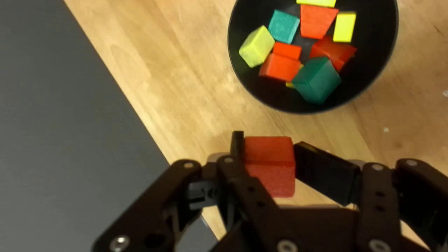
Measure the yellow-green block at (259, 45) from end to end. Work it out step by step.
Physical size ~ 4.3 cm
Edge pixels: (243, 58), (271, 36)
Size in the image = sqrt((271 - 243)**2 + (58 - 36)**2) = 36 px
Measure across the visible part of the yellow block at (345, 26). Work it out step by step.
Physical size ~ 2.0 cm
Edge pixels: (335, 25), (353, 28)
Size in the image = sqrt((353 - 335)**2 + (28 - 25)**2) = 18 px
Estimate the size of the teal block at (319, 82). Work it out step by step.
Physical size ~ 4.4 cm
Edge pixels: (303, 67), (331, 92)
Size in the image = sqrt((331 - 303)**2 + (92 - 67)**2) = 38 px
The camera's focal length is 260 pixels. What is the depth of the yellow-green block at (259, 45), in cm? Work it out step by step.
Distance = focal length * physical size / size in the image = 260 * 4.3 / 36 = 31.1 cm
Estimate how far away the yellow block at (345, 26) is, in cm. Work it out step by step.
Distance = focal length * physical size / size in the image = 260 * 2.0 / 18 = 28.9 cm
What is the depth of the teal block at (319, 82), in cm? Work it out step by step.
Distance = focal length * physical size / size in the image = 260 * 4.4 / 38 = 30.1 cm
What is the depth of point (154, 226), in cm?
8.3
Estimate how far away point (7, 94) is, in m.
0.56
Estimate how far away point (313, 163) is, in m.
0.14
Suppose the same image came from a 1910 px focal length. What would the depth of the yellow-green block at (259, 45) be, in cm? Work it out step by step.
Distance = focal length * physical size / size in the image = 1910 * 4.3 / 36 = 228.1 cm
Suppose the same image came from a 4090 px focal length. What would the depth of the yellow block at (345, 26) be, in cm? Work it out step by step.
Distance = focal length * physical size / size in the image = 4090 * 2.0 / 18 = 454.4 cm
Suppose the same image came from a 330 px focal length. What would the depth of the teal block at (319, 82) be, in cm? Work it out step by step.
Distance = focal length * physical size / size in the image = 330 * 4.4 / 38 = 38.2 cm
